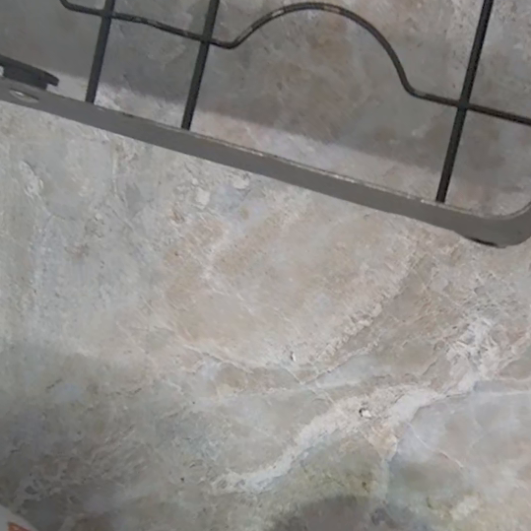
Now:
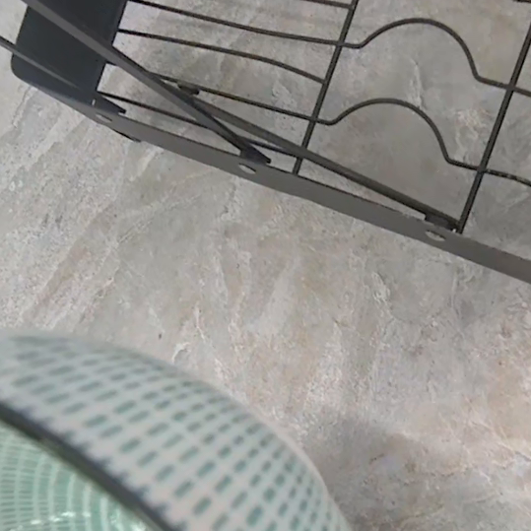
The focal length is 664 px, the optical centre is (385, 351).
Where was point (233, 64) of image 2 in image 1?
out of view
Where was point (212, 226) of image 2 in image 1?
out of view
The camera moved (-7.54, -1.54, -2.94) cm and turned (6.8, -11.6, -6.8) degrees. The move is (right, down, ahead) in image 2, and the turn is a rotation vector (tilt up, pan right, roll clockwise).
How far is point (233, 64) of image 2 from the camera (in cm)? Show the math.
Same point in image 1: out of view, so can't triangulate
Estimated depth ≈ 36.7 cm
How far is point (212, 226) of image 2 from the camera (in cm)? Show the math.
Same point in image 1: out of view, so can't triangulate
Estimated depth ≈ 36.5 cm
